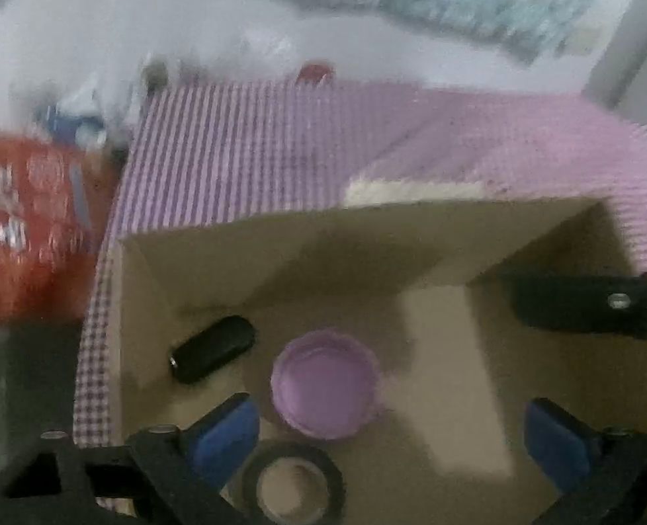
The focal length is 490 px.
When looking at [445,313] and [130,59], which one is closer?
[445,313]

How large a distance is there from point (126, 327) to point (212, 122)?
252mm

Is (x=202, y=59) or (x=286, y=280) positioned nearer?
(x=286, y=280)

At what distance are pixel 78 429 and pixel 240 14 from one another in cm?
78.7

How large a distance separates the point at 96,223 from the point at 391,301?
0.568 meters

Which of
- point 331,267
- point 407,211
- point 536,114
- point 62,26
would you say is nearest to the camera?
point 407,211

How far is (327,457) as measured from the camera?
0.923 ft

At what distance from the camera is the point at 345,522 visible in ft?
0.891

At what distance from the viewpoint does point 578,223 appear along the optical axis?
30.3cm

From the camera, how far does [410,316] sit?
34.9 cm

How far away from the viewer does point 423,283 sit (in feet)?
1.161

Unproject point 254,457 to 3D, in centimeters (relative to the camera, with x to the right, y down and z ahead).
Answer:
(-4.4, 11.6, 28.2)

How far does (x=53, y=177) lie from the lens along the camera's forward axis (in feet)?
2.341

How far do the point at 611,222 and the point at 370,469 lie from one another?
21.8cm

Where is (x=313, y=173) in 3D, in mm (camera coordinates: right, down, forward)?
(-9, -74, 410)

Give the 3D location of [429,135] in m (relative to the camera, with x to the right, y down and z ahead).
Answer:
(0.095, -0.116, 0.437)

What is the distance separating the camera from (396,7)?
81.5 cm

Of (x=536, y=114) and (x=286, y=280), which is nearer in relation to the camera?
(x=286, y=280)

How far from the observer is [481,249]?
324 millimetres

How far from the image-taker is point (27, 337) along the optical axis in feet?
2.723

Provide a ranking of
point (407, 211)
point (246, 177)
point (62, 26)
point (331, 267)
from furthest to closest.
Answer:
1. point (62, 26)
2. point (246, 177)
3. point (331, 267)
4. point (407, 211)

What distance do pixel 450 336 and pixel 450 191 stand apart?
0.434 feet

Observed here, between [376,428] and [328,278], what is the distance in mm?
103
